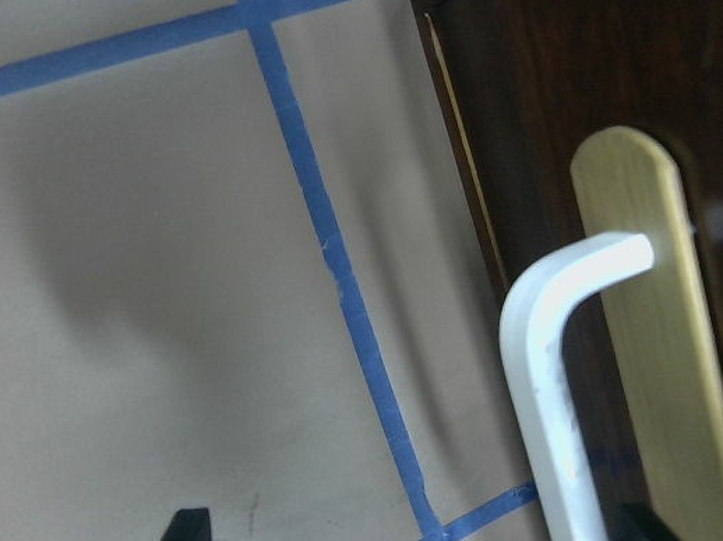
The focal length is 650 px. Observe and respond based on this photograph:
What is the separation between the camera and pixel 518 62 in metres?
0.183

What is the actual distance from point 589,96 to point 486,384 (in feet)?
0.524

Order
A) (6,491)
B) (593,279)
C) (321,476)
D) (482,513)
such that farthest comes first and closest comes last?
(482,513) → (321,476) → (6,491) → (593,279)

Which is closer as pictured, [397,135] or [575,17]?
[575,17]

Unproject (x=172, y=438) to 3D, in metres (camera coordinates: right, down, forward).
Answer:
(-0.075, 0.067, 0.256)

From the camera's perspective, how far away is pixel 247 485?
26.7cm

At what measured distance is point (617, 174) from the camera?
0.166 meters

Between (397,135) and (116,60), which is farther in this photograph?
(397,135)

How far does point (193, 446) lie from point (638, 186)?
0.191 meters

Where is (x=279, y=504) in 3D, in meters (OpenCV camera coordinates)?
(-0.035, 0.099, 0.271)

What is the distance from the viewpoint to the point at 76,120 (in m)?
0.237

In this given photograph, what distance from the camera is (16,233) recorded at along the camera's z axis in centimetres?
23.4

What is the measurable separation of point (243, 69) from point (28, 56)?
7.6 cm

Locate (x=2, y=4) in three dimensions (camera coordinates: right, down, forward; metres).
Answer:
(-0.126, -0.093, 0.227)

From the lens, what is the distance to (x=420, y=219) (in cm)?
28.1

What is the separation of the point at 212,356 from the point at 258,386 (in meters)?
0.023

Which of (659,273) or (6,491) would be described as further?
(6,491)

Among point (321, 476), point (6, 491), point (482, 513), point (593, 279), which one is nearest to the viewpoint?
point (593, 279)

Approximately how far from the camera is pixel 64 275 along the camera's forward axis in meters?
0.240

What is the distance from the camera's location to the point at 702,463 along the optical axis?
0.167 metres

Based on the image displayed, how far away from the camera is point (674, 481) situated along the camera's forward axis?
180 mm

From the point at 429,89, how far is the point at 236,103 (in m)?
0.082

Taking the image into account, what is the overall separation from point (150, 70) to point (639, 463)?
0.216 metres
